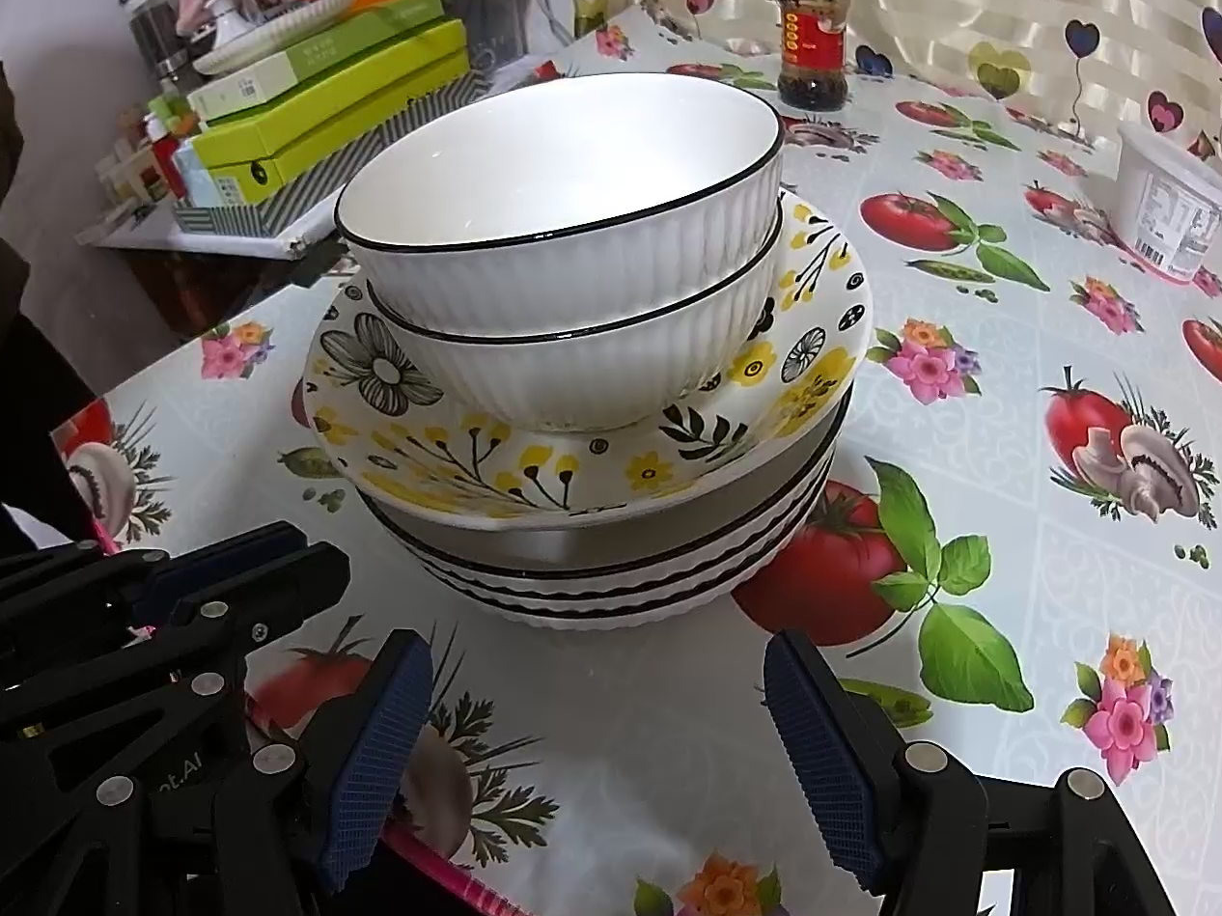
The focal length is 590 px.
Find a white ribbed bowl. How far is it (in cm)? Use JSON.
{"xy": [602, 378], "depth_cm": 13.2}
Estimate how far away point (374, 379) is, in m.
0.19
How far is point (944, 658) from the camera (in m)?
0.17
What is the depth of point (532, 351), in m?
0.12
